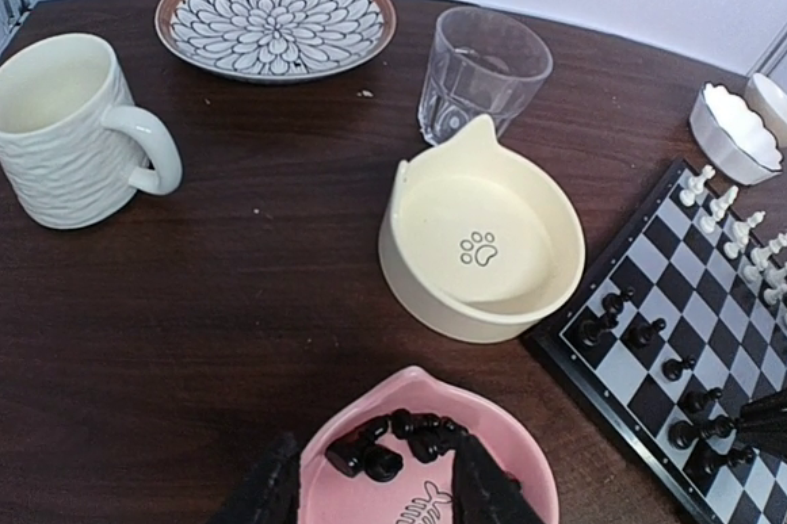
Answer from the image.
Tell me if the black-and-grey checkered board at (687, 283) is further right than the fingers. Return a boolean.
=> true
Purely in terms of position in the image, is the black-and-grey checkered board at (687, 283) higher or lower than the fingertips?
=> The black-and-grey checkered board at (687, 283) is higher in the image.
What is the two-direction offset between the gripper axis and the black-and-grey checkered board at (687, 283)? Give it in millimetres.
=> It's 240 mm to the right and 80 mm down.
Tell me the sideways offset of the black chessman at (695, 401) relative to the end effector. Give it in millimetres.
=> It's 212 mm to the right.
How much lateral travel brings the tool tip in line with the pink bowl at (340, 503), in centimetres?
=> 2 cm to the left, approximately.
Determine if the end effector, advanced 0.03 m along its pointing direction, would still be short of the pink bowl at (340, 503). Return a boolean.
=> true
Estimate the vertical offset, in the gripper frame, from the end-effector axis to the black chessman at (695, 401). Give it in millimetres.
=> The gripper's vertical error to the black chessman at (695, 401), expressed in its own frame, is 120 mm down.
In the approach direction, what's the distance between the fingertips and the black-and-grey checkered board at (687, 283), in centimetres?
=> 19 cm.
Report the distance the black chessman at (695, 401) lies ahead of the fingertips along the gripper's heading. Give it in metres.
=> 0.10 m along the approach axis.
